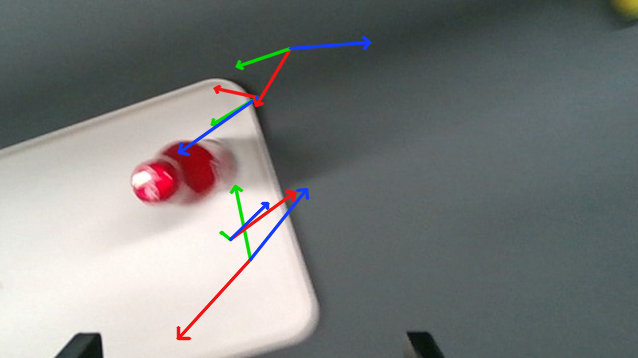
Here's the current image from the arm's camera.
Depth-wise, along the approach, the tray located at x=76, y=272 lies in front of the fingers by 342 mm.
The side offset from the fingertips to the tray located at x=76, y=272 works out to 196 mm left.
